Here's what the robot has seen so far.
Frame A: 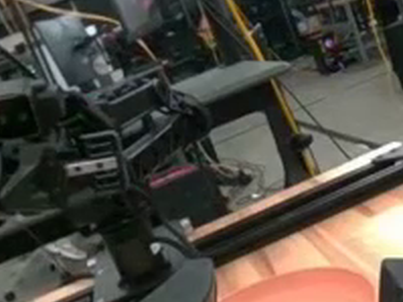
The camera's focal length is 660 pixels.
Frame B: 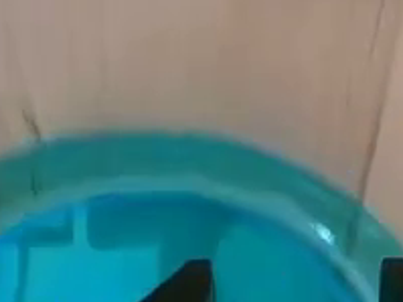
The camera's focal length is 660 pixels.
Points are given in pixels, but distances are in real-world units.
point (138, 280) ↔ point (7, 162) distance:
4.1 cm
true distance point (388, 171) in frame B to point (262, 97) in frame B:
3.5 cm
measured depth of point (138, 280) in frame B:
15.7 cm
